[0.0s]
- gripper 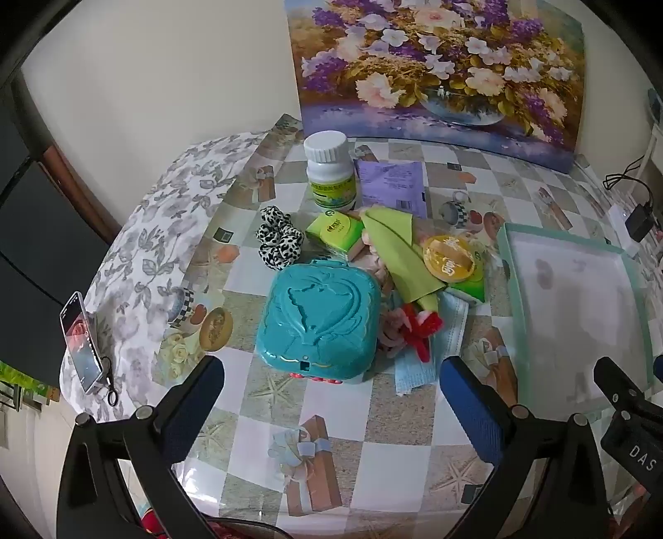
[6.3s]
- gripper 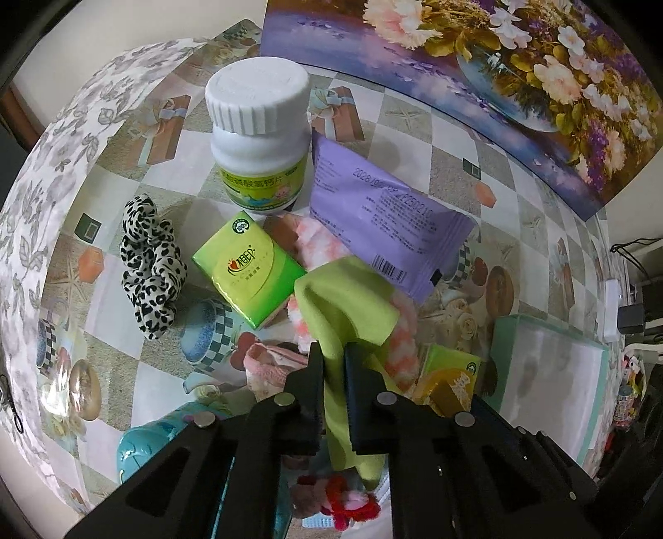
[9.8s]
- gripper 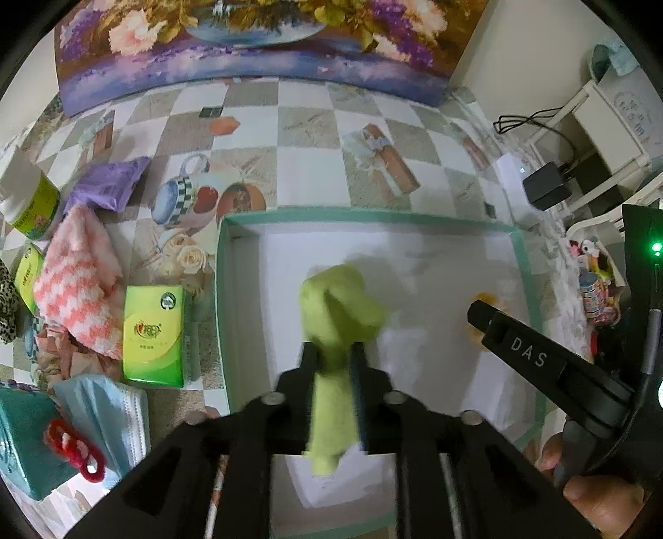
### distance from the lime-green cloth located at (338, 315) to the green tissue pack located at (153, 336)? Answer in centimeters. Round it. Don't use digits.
eleven centimetres

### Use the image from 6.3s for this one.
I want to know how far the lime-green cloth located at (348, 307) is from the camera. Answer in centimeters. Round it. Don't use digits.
twelve centimetres

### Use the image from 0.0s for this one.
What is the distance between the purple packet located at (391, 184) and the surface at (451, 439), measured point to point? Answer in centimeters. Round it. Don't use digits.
twenty-seven centimetres

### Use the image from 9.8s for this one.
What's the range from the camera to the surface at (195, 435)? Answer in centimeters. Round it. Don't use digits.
six centimetres

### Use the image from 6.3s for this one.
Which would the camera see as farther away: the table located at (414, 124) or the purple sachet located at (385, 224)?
the table

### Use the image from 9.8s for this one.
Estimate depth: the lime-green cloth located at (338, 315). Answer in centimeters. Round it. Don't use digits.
twelve centimetres

